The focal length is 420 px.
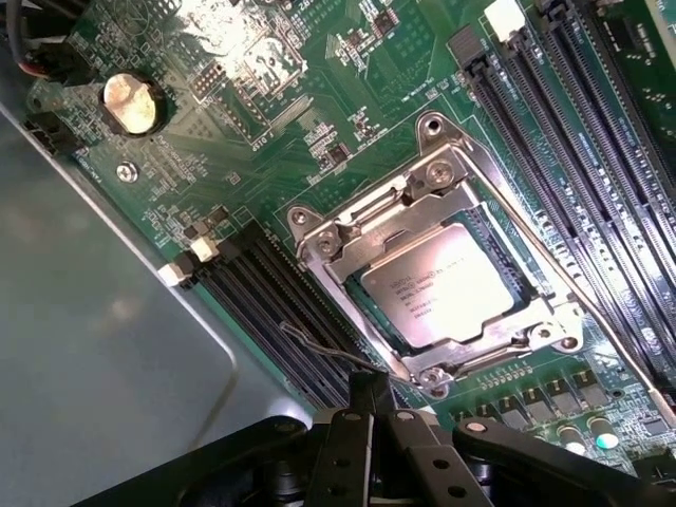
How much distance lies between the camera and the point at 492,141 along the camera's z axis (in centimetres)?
12.8

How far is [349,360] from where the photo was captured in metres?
0.180

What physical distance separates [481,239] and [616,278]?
0.047 metres

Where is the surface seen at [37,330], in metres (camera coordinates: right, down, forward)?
(-0.093, 0.022, 0.128)

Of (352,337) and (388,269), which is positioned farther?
(352,337)

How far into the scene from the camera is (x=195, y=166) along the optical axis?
15.5cm

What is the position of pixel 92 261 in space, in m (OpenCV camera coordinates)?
(-0.091, 0.001, 0.154)

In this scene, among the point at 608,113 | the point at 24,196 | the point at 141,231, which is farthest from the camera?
the point at 141,231

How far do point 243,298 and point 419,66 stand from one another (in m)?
0.110

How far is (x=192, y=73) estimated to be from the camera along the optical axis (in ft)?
0.456

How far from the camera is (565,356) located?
15.8 centimetres

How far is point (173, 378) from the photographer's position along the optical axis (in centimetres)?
15.8

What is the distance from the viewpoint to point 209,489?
0.081 metres

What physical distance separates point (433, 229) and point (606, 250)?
0.056 metres

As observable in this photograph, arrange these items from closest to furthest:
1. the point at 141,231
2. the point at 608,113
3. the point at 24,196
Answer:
1. the point at 608,113
2. the point at 24,196
3. the point at 141,231

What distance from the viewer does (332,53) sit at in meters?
0.127

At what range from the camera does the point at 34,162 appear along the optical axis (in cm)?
15.4

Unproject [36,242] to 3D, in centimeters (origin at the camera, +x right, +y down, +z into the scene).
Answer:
(-10.3, -0.5, 14.1)

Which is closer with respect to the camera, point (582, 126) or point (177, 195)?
point (582, 126)

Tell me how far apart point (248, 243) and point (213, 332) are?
0.055m

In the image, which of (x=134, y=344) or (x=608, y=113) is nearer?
(x=608, y=113)

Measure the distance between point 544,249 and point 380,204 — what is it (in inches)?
2.03
